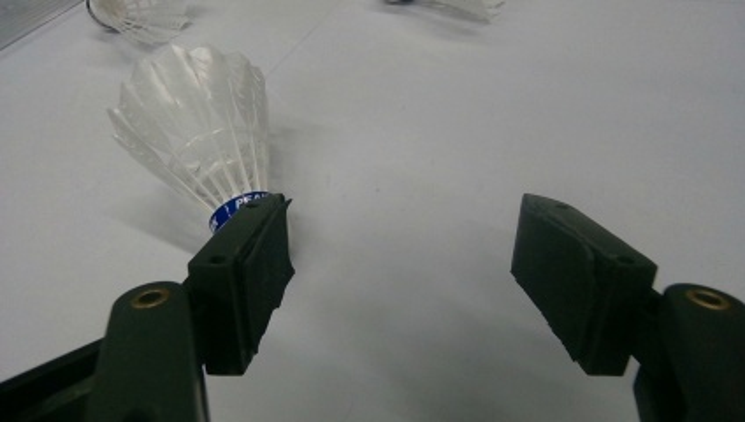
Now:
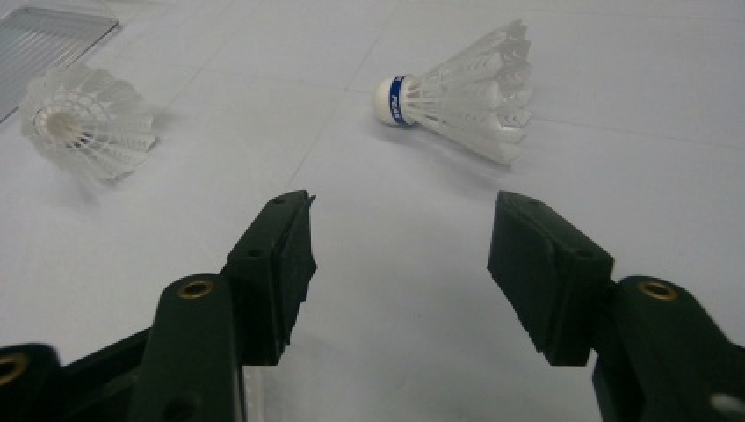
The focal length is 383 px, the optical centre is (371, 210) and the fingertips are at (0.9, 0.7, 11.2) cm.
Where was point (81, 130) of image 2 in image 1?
[125, 15]
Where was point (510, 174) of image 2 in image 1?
[489, 26]
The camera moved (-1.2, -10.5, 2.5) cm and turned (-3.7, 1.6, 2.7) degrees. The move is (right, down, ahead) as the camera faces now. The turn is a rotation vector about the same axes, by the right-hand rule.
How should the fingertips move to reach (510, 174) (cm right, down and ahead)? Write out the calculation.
Same point in image 1: (489, 26)
Lens distortion: small
Without the rotation = (489, 26) rotated by (3.7, -1.6, -2.7) degrees = (472, -9)
Shift in y = -9 - 174 = -183 px
Pixels from centre = -9 - 210 = -219 px
Depth = (focal length · move down - pixels from centre · move ahead) / shift = (383 · (-10.5) - (-219) · 2.5) / (-183) = (-4021.5 - (-547.5)) / (-183) = -3474 / (-183) = 19.0 cm
Right of the camera = (x - centre x) · depth / focal length = (510 - 371) · 19.0 / 383 = 6.9 cm
Down from the camera = (y - centre y) · depth / focal length = (174 - 210) · 19.0 / 383 = -1.8 cm
From the fingertips = (right, down, depth) - fingertips = (6.9, -1.8, 19.0) - (0.9, 0.7, 11.2) = (6.0, -2.5, 7.8) cm
Is that point where the fingertips would close? no
